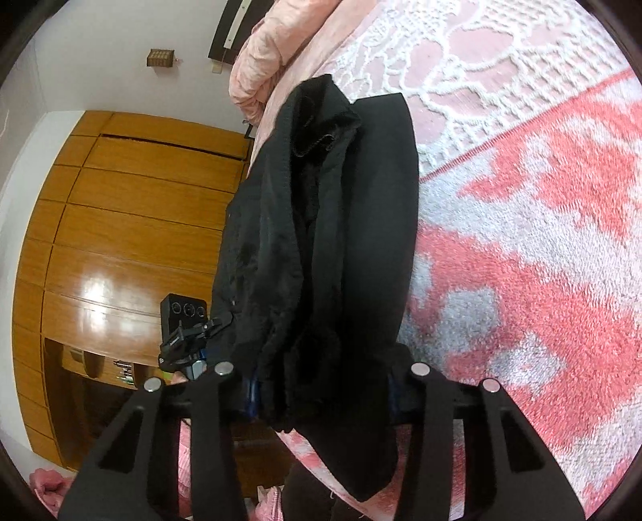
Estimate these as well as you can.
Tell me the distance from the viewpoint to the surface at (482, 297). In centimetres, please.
10 centimetres

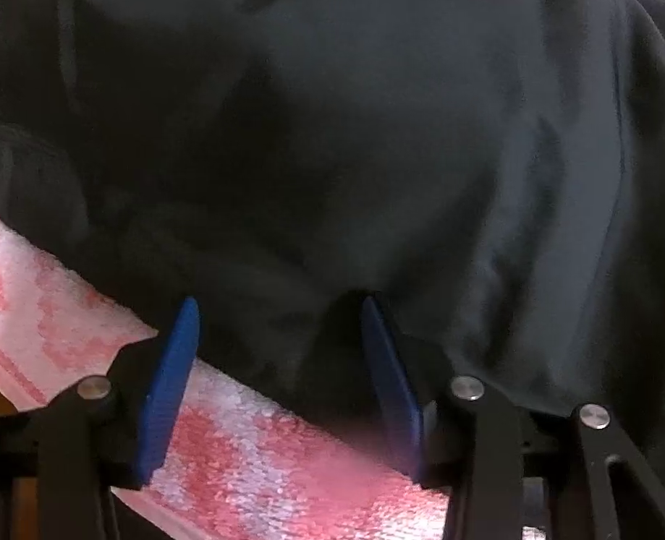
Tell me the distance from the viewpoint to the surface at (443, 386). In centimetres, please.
9 centimetres

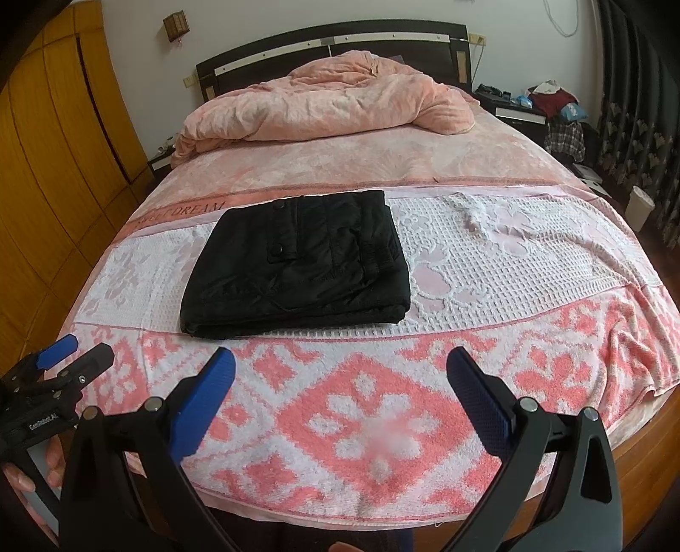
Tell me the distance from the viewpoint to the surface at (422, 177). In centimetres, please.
58 centimetres

